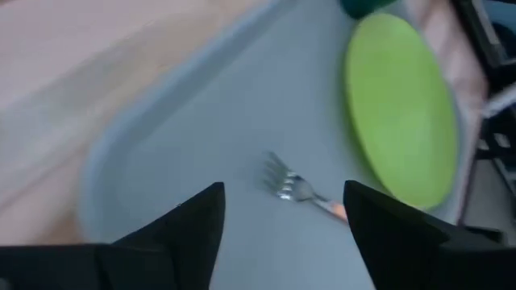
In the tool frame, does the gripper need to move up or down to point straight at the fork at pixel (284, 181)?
Down

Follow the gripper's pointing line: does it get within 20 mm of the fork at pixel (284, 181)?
Nope

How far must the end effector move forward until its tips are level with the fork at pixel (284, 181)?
10.8 cm

